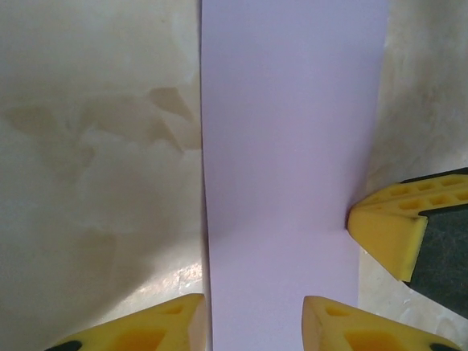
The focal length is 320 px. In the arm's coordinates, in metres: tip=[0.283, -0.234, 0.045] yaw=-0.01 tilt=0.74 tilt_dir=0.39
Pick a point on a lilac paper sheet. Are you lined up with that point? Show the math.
Lilac paper sheet: pixel (289, 120)
Where the gripper would land if lowered straight down: (201, 276)
Gap right in the image: about 0.042 m
Gap up in the image: about 0.057 m
Image right, in the arm's axes = (cos(yaw), sin(yaw)) = (cos(-0.01), sin(-0.01)) = (1.000, -0.010)
Image up, in the arm's axes = (-sin(yaw), cos(yaw)) = (0.010, 1.000)
Move = gap right * image right + gap up * image up = 0.042 * (1.000, -0.010) + 0.057 * (0.010, 1.000) = (0.043, 0.057) m
New position = tip + move = (0.283, -0.234) + (0.043, 0.057) = (0.326, -0.177) m
Length of the move = sqrt(0.043^2 + 0.057^2) = 0.071 m
Lined up (within 0.02 m)? 0.071 >= 0.02, so no
